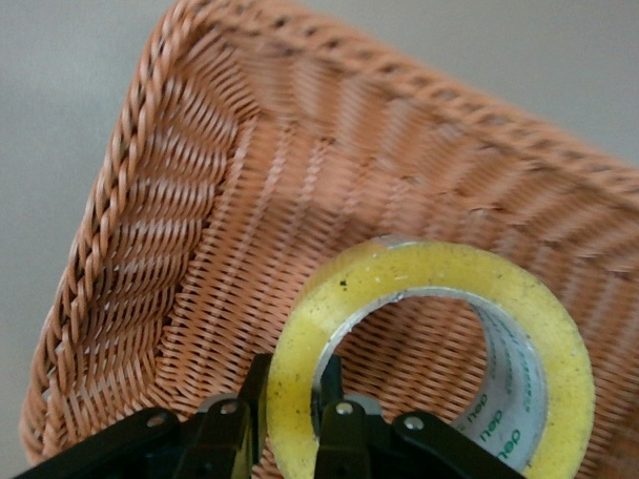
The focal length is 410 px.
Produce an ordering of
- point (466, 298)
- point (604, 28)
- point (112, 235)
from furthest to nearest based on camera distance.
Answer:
point (604, 28)
point (112, 235)
point (466, 298)

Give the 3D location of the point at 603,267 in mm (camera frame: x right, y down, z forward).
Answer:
(160, 16, 226)

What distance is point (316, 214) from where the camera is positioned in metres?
0.23

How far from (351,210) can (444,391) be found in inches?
4.78

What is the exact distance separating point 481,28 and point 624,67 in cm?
8.0

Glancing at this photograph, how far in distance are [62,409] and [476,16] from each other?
289 millimetres

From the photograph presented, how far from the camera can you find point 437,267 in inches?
5.09

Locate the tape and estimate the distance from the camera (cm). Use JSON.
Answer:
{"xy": [434, 265], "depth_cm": 12.9}

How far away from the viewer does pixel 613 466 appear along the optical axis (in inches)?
9.35

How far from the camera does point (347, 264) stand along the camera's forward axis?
138mm

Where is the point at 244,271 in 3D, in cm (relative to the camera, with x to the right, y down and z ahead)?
(-4.4, 1.9, 23.7)

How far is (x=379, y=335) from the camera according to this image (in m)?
0.24

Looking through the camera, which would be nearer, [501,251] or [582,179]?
[582,179]

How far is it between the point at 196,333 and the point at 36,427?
8.5cm

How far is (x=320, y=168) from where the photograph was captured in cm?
22.8

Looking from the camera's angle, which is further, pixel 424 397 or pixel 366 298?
pixel 424 397

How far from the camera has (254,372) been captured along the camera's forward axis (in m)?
0.14

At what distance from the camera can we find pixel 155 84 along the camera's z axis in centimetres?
16.4
